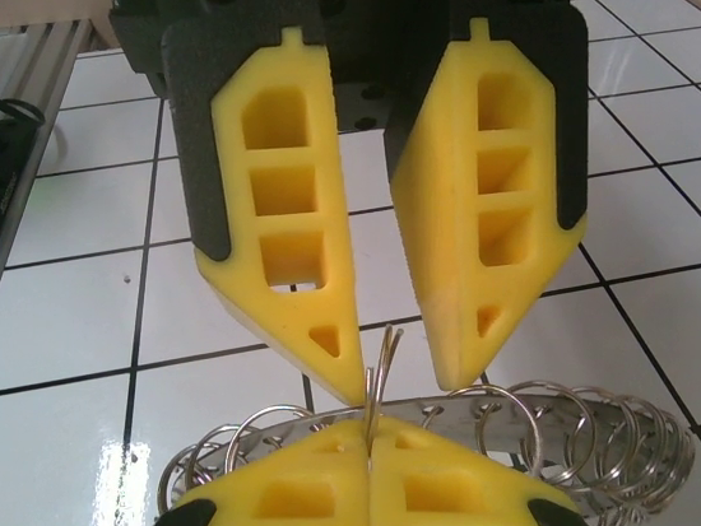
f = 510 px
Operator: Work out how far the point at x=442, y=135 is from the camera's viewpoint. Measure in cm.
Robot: 9.3 cm
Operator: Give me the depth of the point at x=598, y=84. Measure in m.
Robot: 0.474 m
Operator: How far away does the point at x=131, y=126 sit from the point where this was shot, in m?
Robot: 0.458 m
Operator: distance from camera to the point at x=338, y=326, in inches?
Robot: 3.4 in
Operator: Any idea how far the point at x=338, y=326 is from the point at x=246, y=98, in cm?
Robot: 4.1 cm
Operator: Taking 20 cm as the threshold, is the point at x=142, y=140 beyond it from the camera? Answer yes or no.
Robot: Yes
